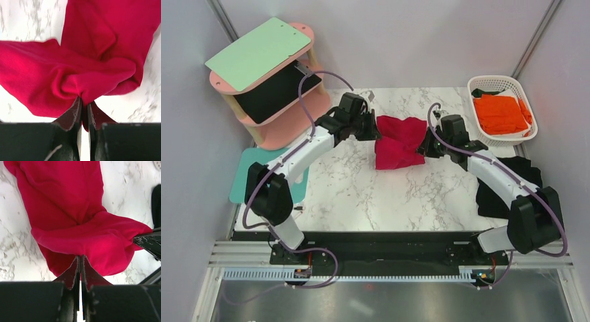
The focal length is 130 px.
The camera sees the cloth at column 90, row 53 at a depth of 10.2 in.
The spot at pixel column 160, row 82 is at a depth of 8.7 in.
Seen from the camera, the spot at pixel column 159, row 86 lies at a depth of 8.7 in.
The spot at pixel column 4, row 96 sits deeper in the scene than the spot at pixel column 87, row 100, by 13.8 in.
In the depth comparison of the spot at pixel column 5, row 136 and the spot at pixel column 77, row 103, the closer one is the spot at pixel column 5, row 136.
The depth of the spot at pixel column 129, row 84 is 8.4 in.
